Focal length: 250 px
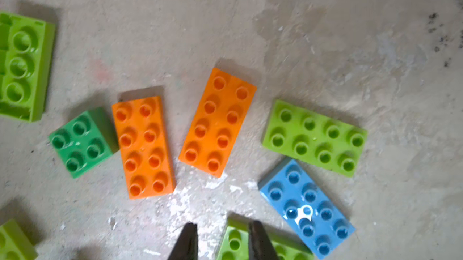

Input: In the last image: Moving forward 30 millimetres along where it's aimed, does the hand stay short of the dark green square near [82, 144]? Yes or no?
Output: Yes
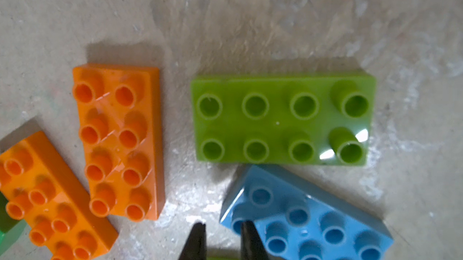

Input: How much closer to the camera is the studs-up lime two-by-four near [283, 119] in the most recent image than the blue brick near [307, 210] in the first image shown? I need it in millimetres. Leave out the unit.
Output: 81
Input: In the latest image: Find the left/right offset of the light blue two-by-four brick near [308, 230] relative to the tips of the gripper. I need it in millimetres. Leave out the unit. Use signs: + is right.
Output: 35
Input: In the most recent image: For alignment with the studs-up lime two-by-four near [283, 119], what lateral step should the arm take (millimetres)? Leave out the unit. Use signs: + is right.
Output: 21
